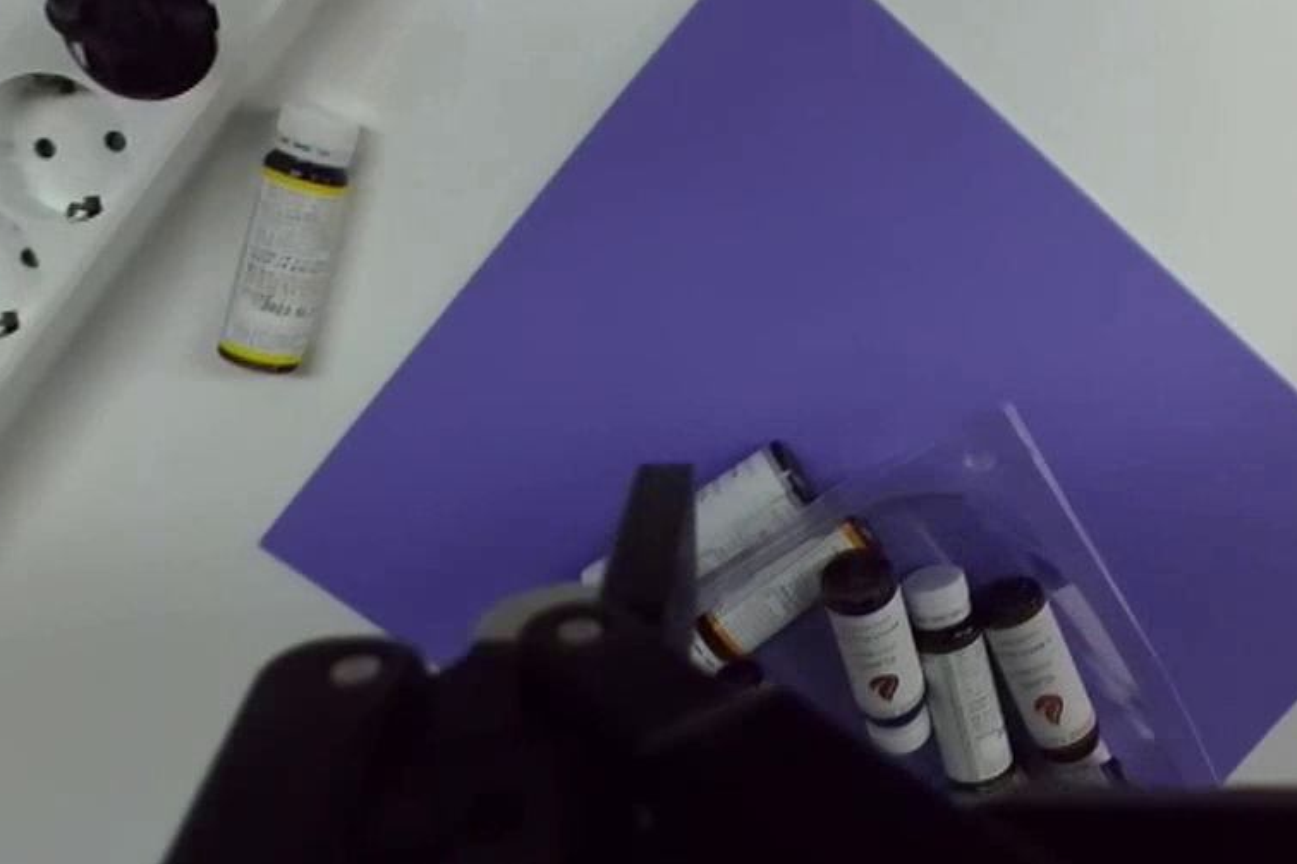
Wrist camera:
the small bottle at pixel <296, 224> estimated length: 7.9 cm
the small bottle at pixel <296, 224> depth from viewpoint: 36.6 cm
